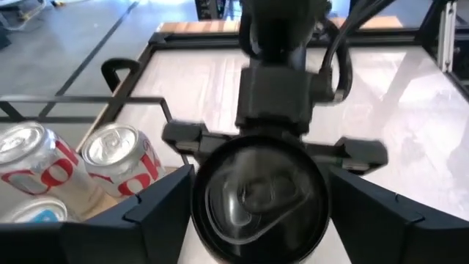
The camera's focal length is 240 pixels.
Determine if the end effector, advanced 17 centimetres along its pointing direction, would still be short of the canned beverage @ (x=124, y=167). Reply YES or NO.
NO
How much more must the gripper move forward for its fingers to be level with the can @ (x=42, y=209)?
5.1 centimetres
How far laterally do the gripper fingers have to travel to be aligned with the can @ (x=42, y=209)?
left by 15.8 centimetres
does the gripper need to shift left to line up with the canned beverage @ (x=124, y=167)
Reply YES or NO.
YES
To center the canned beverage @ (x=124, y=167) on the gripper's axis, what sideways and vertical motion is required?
left by 11.7 centimetres; down by 5.1 centimetres
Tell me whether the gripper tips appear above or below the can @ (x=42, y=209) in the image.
above
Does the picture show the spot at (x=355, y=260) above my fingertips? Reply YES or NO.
NO
